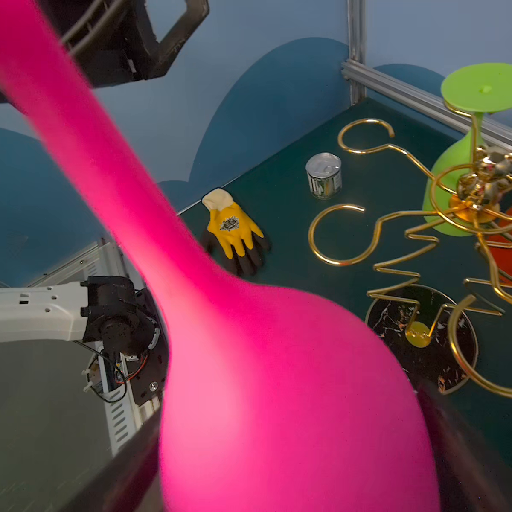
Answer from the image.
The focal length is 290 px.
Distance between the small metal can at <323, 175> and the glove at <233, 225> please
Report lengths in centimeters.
21.6 centimeters

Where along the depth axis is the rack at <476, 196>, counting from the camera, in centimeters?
21.0 centimeters

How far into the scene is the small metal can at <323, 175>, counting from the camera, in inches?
23.8 inches

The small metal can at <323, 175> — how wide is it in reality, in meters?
0.071 meters

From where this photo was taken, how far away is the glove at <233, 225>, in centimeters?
61.7 centimeters

